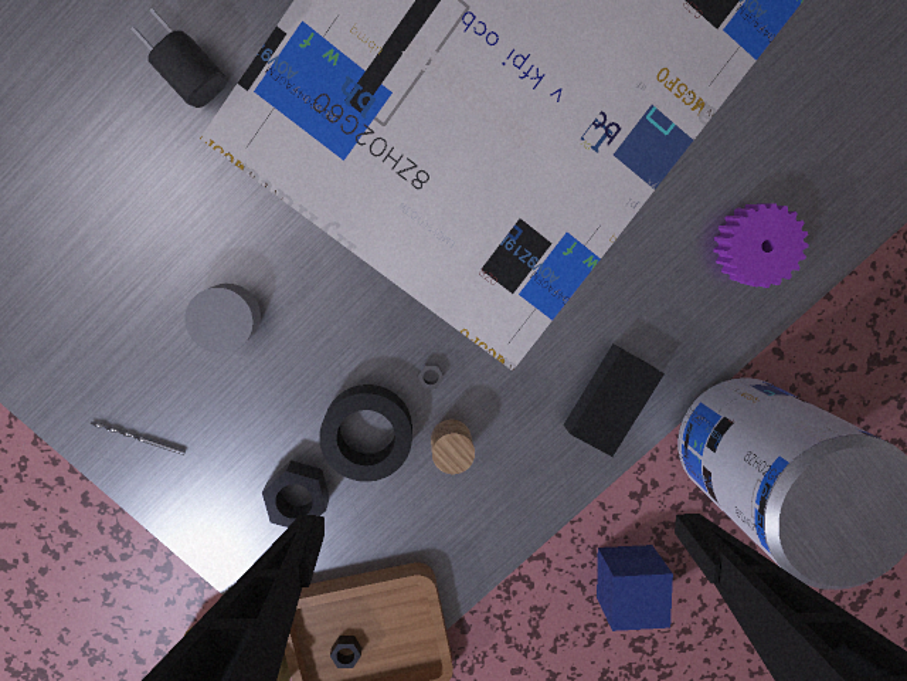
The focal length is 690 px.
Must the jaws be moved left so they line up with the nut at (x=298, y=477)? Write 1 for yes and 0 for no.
1
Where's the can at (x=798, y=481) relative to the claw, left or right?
right
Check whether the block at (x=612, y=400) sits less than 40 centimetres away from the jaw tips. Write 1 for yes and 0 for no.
1
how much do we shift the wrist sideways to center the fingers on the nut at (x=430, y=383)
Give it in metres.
left: 0.017 metres
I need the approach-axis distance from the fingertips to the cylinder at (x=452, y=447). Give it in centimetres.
20.3 centimetres
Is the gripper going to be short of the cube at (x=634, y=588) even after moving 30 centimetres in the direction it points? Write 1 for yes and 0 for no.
0
